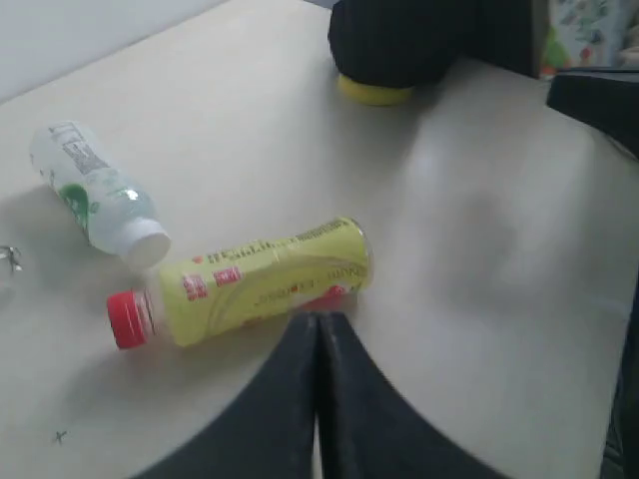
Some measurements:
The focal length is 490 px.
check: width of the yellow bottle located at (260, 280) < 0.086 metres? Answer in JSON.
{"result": true}
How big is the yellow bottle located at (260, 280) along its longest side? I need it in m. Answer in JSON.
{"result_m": 0.196}
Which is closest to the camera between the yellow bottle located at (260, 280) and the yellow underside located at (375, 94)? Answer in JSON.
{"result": "yellow bottle"}
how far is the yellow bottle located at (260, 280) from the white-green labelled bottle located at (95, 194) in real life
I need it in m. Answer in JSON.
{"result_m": 0.163}
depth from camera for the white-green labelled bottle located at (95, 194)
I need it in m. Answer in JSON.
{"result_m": 0.410}
